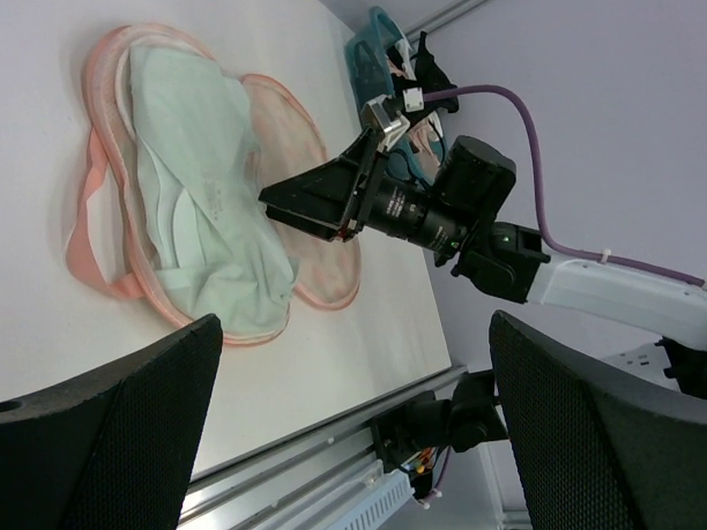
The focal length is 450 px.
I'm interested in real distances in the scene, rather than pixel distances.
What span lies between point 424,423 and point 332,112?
500mm

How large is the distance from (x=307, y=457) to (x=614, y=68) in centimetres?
82.8

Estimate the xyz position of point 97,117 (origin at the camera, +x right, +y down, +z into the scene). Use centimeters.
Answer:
(-20.5, -11.9, 36.1)

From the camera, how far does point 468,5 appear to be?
3.040ft

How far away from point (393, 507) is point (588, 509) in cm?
56.0

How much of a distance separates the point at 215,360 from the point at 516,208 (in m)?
0.839

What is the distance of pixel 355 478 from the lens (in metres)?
0.527

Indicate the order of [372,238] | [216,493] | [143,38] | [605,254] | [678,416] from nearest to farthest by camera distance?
1. [678,416]
2. [216,493]
3. [143,38]
4. [605,254]
5. [372,238]

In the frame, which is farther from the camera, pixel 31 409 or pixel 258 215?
pixel 258 215

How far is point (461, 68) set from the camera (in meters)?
0.951

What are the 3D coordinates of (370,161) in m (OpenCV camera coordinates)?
(0.015, -0.094, 0.410)

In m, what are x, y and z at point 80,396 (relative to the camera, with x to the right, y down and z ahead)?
(-0.049, 0.024, 0.082)

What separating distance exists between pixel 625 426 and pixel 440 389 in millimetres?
763

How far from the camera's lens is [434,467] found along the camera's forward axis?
2.319 feet

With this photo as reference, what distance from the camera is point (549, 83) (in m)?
0.859

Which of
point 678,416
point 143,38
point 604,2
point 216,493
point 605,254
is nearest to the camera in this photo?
point 678,416

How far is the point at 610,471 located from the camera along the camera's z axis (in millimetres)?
76

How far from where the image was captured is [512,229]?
45.0 cm

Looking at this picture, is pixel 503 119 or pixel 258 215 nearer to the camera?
pixel 258 215

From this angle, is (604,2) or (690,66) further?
(604,2)

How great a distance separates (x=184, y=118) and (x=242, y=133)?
3.01 inches

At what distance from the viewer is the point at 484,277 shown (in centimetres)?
44.6

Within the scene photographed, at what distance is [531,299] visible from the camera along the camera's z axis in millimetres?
447
